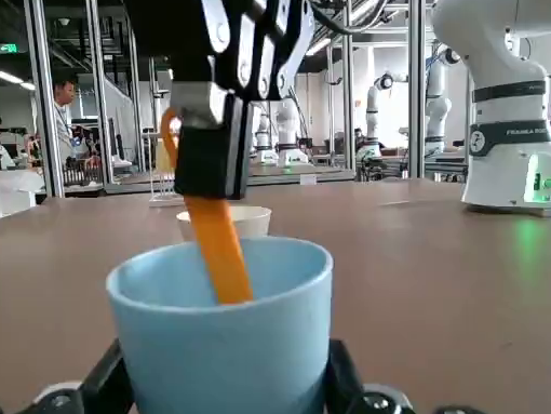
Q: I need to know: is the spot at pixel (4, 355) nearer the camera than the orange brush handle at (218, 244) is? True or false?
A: False.
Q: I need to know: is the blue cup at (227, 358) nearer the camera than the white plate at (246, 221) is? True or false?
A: True.
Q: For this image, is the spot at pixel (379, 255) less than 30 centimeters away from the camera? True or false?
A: False.
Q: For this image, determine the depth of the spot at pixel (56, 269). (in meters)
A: About 0.464 meters.
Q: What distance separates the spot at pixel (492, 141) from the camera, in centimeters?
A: About 71.4 centimeters.
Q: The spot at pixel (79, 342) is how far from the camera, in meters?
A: About 0.279 meters.
